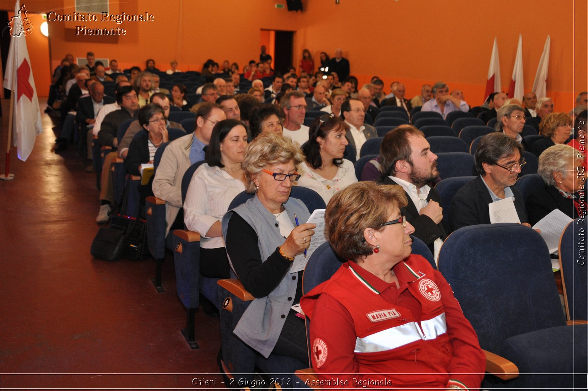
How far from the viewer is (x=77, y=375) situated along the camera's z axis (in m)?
2.38

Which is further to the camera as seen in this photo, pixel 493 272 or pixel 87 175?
pixel 87 175

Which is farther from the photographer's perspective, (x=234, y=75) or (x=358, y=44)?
(x=358, y=44)

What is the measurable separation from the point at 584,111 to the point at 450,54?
7315mm

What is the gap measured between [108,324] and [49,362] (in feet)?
1.48

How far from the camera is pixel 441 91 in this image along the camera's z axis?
793cm

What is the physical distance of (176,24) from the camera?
16125 millimetres

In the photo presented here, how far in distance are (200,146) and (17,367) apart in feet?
5.80

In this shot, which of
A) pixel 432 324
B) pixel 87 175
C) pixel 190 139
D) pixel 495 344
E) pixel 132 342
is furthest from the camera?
pixel 87 175

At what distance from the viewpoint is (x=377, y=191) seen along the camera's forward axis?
5.29ft

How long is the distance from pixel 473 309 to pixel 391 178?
2.78ft

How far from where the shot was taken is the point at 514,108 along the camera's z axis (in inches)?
187

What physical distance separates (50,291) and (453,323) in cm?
270

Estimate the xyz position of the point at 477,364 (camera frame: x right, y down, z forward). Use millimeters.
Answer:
(573, 528, 1573)

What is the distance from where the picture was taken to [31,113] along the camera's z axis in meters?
5.62

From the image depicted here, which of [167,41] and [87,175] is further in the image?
[167,41]

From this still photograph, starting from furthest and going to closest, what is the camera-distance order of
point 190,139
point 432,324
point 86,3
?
point 86,3 > point 190,139 > point 432,324

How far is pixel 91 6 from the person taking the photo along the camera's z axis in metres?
12.0

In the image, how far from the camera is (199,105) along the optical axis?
6277 mm

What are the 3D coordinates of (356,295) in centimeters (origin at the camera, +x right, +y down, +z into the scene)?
(18, 29, 148)

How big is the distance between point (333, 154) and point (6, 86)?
4360 millimetres

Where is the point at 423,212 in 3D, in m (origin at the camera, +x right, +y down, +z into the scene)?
(0.61, 0.08, 2.40)

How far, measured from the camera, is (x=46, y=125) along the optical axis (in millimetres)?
10820
